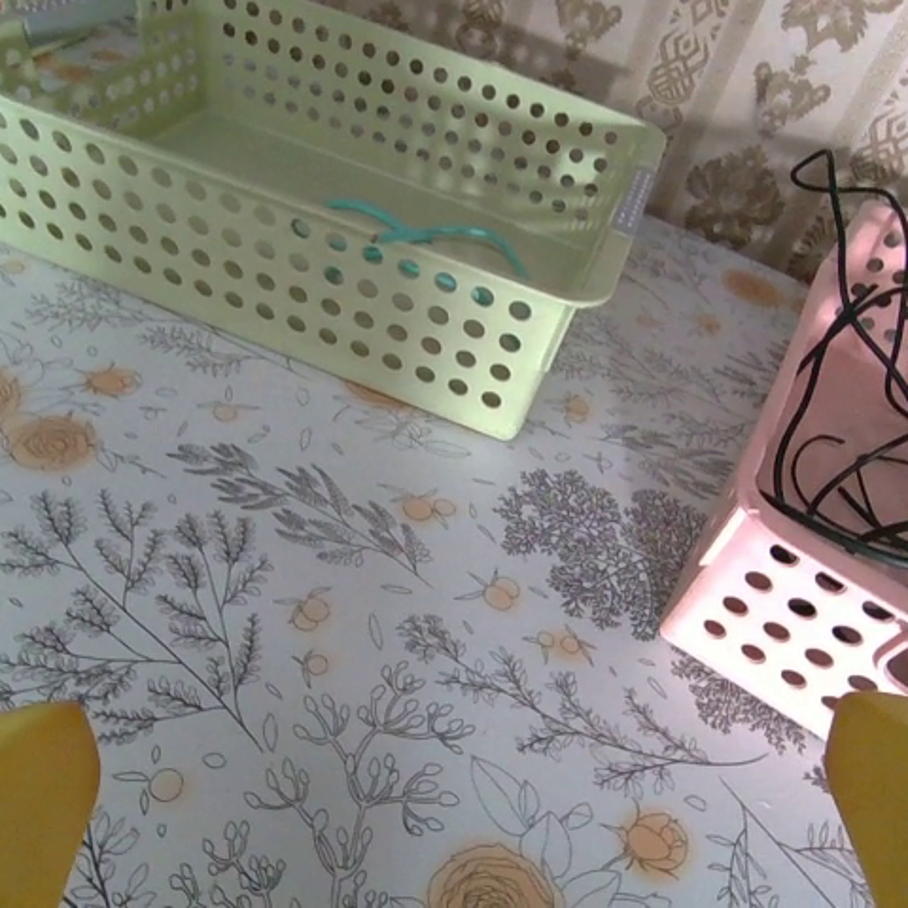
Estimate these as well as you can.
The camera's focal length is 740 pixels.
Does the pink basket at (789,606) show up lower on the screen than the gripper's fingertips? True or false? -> False.
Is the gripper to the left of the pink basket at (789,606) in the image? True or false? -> true
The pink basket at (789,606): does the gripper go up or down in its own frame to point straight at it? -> To aim directly at the pink basket at (789,606), the end effector must shift, in its own frame, down.
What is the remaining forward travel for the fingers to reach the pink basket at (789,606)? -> The approach-axis offset between the TCP and the pink basket at (789,606) is 11.5 cm.
